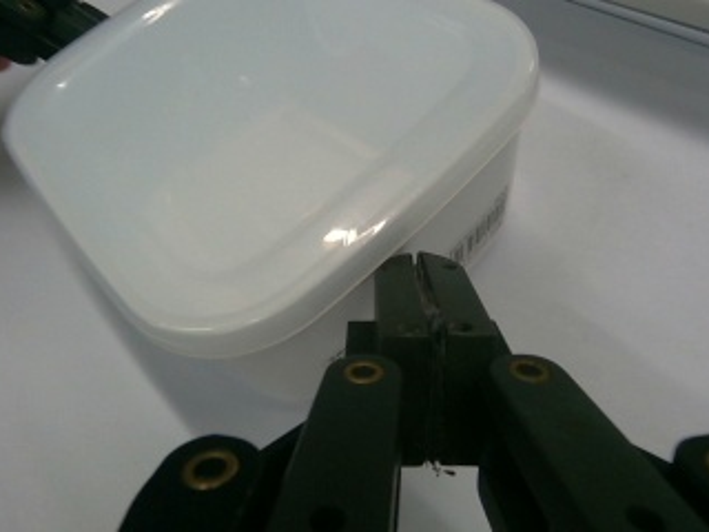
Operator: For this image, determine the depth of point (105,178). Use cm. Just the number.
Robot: 11.8
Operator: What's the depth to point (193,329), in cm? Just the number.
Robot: 8.9
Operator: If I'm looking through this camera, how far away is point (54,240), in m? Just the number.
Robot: 0.204
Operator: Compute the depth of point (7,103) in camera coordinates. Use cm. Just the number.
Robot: 26.3
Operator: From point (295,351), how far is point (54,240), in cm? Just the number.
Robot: 14.9
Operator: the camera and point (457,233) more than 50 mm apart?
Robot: yep
